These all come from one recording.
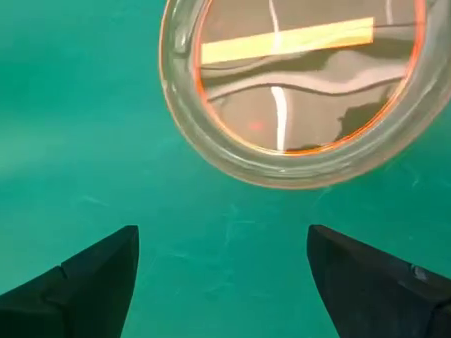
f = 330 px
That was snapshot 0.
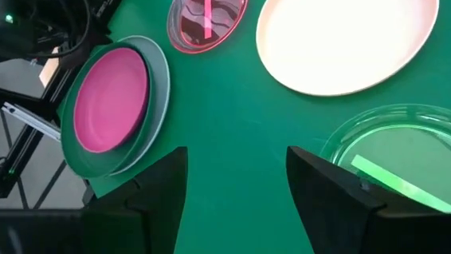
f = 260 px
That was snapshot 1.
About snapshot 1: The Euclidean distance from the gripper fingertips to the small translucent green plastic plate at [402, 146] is 21.9cm.
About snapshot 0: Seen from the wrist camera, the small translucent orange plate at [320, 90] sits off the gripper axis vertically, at 4.1cm up.
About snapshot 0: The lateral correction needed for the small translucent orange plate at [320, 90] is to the right.
